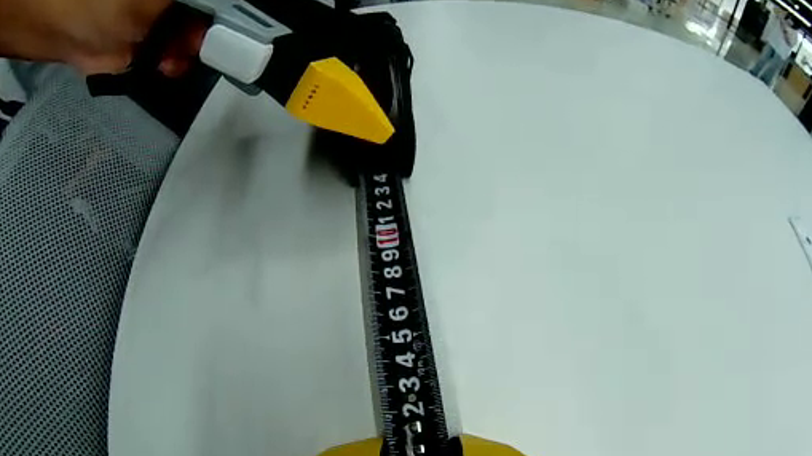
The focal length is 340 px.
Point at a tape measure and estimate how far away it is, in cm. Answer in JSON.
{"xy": [415, 437], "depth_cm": 10.5}
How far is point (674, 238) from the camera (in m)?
0.16
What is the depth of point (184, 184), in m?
0.21
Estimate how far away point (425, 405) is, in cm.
11.1
